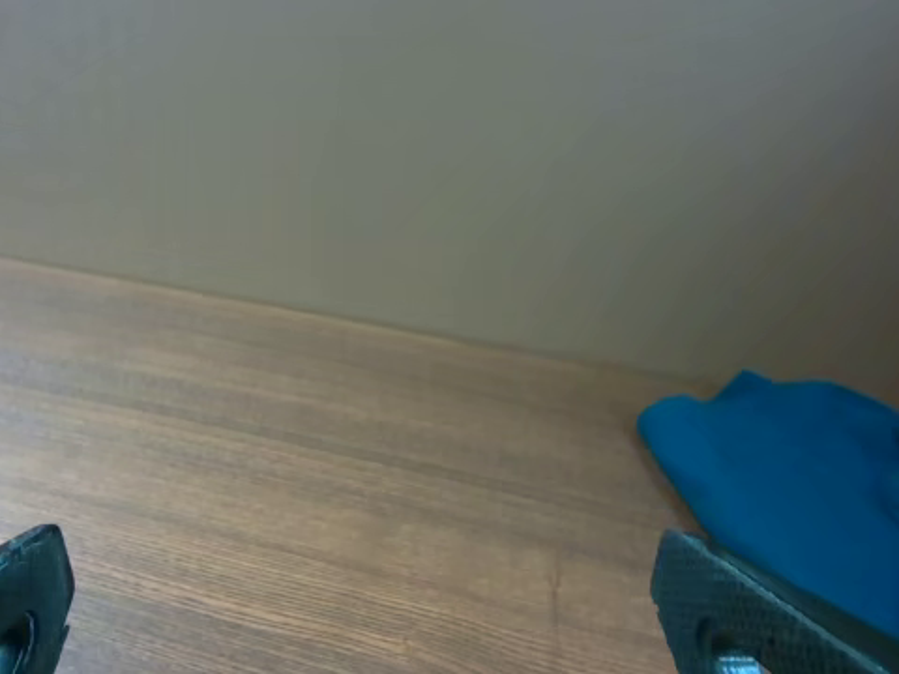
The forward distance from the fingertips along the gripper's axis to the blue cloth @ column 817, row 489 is 10 inches.
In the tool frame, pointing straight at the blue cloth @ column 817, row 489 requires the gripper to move down.
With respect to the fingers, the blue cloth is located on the right.
